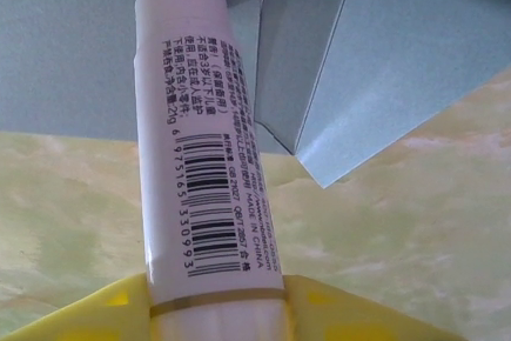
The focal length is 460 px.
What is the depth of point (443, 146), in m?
0.163
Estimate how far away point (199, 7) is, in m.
0.101
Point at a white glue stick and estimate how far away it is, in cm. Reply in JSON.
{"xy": [212, 254], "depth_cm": 7.3}
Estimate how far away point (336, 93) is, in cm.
14.4
